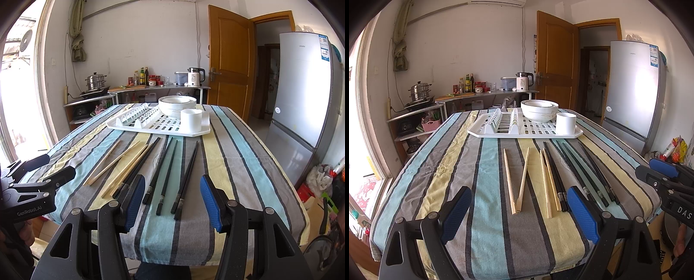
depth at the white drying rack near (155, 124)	0.48 metres
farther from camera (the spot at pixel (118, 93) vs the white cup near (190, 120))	the spot at pixel (118, 93)
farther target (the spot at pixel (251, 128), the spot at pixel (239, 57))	the spot at pixel (251, 128)
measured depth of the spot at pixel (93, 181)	0.24 metres
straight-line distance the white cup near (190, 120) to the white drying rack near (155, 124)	0.15 metres
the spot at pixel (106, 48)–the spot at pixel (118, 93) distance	0.84 metres
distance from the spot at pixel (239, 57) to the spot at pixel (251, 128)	1.43 metres
